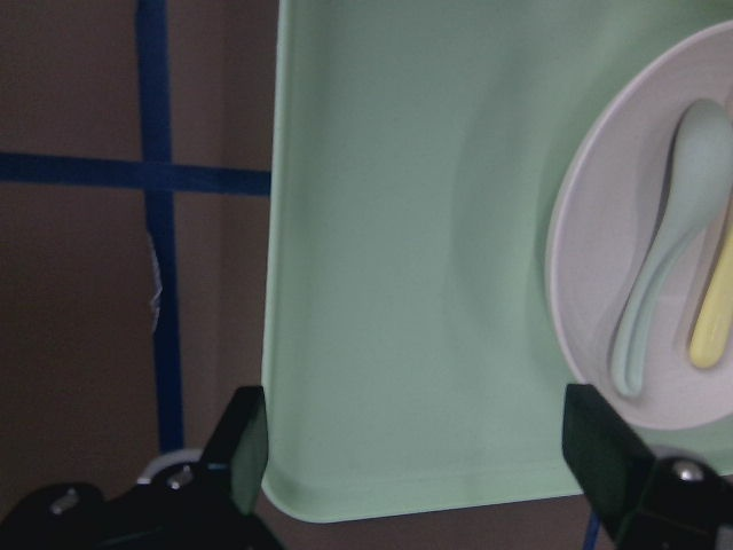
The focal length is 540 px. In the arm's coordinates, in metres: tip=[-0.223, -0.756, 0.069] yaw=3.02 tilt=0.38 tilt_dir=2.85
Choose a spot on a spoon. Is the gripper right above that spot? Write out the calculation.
Spoon: at (701, 182)
Spot straight below the gripper: (341, 319)
Gap right in the image ≈ 0.162 m
Gap up in the image ≈ 0.053 m
Image right, in the arm's axes = (cos(yaw), sin(yaw)) = (cos(3.02), sin(3.02)) = (-0.993, 0.121)
Image up, in the arm's axes = (-sin(yaw), cos(yaw)) = (-0.121, -0.993)
Move = gap right · image right + gap up · image up = 0.162 · (-0.993, 0.121) + 0.053 · (-0.121, -0.993) = (-0.167, -0.033) m
New position = tip + move = (-0.223, -0.756) + (-0.167, -0.033) = (-0.390, -0.789) m
Length of the move = √((-0.167)² + (-0.033)²) = 0.170 m
Lined up (within 0.02 m)? 0.170 ≥ 0.02, so no
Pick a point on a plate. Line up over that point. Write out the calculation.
Plate: at (604, 222)
Spot straight below the gripper: (341, 319)
Gap right in the image ≈ 0.125 m
Gap up in the image ≈ 0.034 m
Image right, in the arm's axes = (cos(yaw), sin(yaw)) = (cos(3.02), sin(3.02)) = (-0.993, 0.121)
Image up, in the arm's axes = (-sin(yaw), cos(yaw)) = (-0.121, -0.993)
Move = gap right · image right + gap up · image up = 0.125 · (-0.993, 0.121) + 0.034 · (-0.121, -0.993) = (-0.128, -0.019) m
New position = tip + move = (-0.223, -0.756) + (-0.128, -0.019) = (-0.351, -0.775) m
Length of the move = √((-0.128)² + (-0.019)²) = 0.129 m
Lined up to begin with (within 0.02 m)? 0.129 ≥ 0.02, so no
